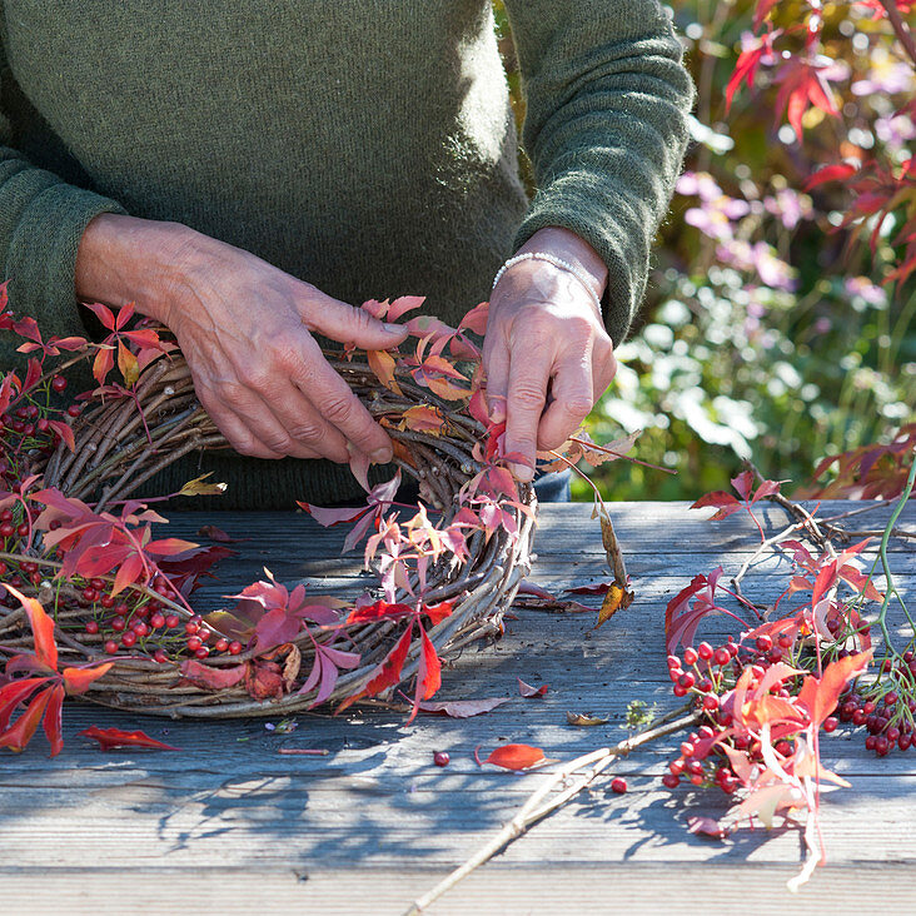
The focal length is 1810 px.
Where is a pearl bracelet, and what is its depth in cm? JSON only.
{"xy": [554, 263], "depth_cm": 99.8}
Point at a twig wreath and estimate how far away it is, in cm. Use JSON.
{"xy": [128, 590], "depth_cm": 88.3}
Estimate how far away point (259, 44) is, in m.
1.104
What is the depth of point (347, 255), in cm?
116.8
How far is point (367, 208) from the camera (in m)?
1.155
